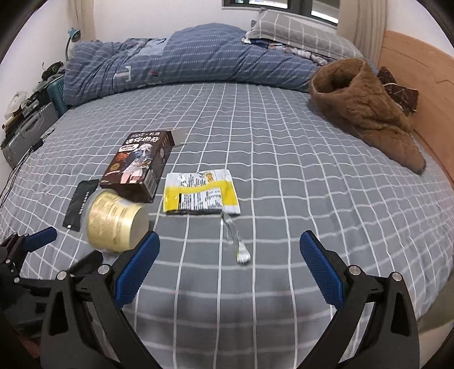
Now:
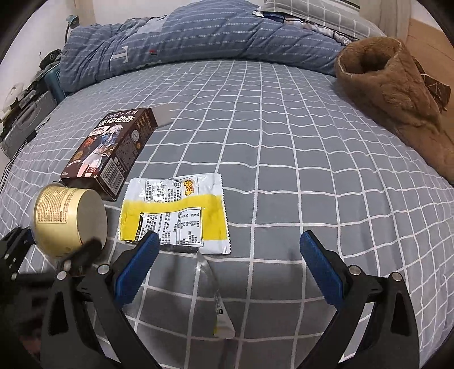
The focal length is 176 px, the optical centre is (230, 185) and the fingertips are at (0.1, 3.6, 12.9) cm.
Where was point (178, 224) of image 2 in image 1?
[207, 197]
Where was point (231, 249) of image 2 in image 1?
[241, 211]
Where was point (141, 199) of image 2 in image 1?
[178, 185]
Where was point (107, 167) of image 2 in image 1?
[147, 175]
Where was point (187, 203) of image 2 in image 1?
[210, 186]
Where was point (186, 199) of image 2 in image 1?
[209, 184]
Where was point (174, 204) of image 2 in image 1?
[201, 187]
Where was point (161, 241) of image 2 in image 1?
[197, 207]
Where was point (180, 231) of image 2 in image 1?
[209, 200]
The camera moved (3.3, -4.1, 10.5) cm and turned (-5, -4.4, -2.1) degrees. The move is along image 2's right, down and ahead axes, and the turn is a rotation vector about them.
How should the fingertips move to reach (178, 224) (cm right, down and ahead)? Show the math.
Same point in image 1: (207, 197)
Lens distortion: small
Without the rotation = (207, 197) rotated by (5, 4.4, 2.1) degrees = (221, 181)
Disparity in x = 221 − 178 = 43 px
Pixels from centre = 221 − 230 = -9 px
Depth = (focal length × move right − pixels from centre × move ahead) ÷ disparity = (176 × 3.3 − (-9) × 10.5) ÷ 43 = (580.8 − (-94.5)) ÷ 43 = 675.3 ÷ 43 = 15.7 cm
Right of the camera ≈ -5.0 cm
Down from the camera ≈ 3.7 cm
From the fingertips = (right, down, depth) − fingertips = (-5.0, 3.7, 15.7) − (0.1, 3.6, 12.9) = (-5.1, 0.1, 2.8) cm
Would closing now pinch that exact spot? no
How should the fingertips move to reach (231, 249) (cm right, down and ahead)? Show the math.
Same point in image 1: (241, 211)
Lens distortion: small
Without the rotation = (241, 211) rotated by (5, 4.4, 2.1) degrees = (254, 196)
Disparity in y = 196 − 249 = -53 px
Pixels from centre = 196 − 185 = 11 px
Depth = (focal length × move down − pixels from centre × move ahead) ÷ disparity = (176 × (-4.1) − 11 × 10.5) ÷ (-53) = (-721.6 − 115.5) ÷ (-53) = -837.1 ÷ (-53) = 15.8 cm
Right of the camera ≈ 0.1 cm
Down from the camera ≈ 6.0 cm
From the fingertips = (right, down, depth) − fingertips = (0.1, 6.0, 15.8) − (0.1, 3.6, 12.9) = (0.0, 2.4, 2.9) cm
Would closing now pinch that exact spot? no
